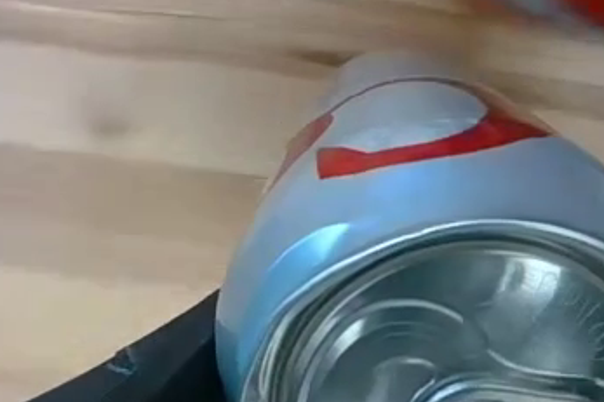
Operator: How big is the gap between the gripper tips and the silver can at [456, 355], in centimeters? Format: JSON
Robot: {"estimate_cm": 3.7}
